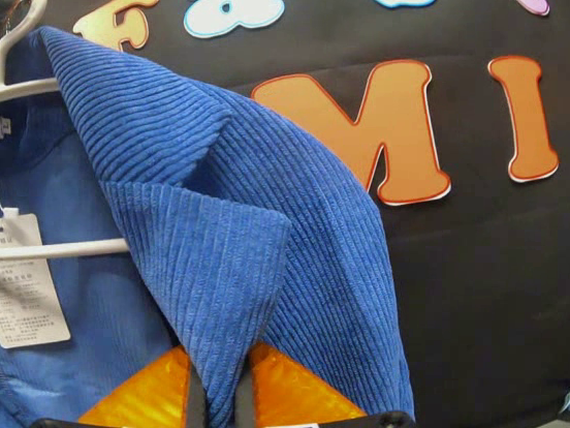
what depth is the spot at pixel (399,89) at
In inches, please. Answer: 24.4 inches
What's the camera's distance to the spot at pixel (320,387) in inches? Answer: 3.9 inches
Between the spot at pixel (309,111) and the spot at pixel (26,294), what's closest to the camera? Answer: The spot at pixel (26,294)
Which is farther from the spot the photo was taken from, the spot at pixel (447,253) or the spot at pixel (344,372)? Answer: The spot at pixel (447,253)
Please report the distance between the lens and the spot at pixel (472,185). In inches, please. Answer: 25.2 inches
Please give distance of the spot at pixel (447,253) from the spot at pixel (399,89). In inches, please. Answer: 15.9 inches
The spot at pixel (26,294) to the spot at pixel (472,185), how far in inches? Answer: 29.9 inches
